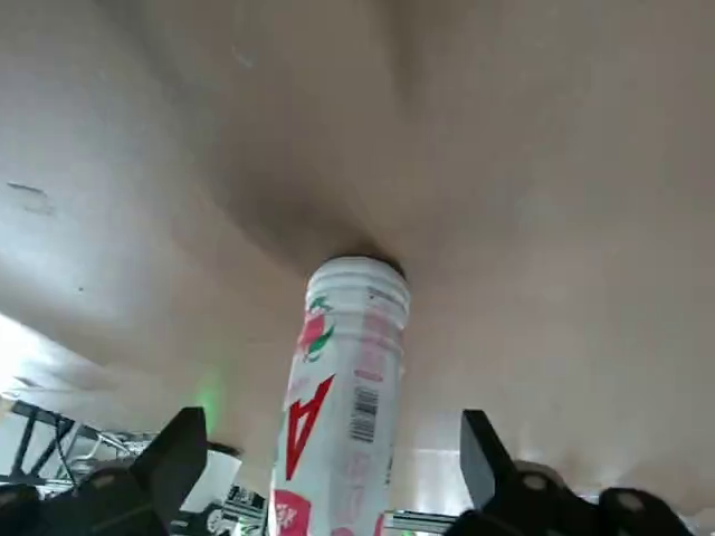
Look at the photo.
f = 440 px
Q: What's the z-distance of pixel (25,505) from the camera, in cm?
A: 9.0 cm
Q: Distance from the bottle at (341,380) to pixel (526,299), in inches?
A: 5.5 in
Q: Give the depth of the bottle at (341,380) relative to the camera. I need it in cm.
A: 22.0 cm
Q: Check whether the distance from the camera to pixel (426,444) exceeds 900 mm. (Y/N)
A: N
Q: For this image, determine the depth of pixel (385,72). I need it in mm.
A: 168 mm
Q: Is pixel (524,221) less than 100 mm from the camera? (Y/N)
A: N
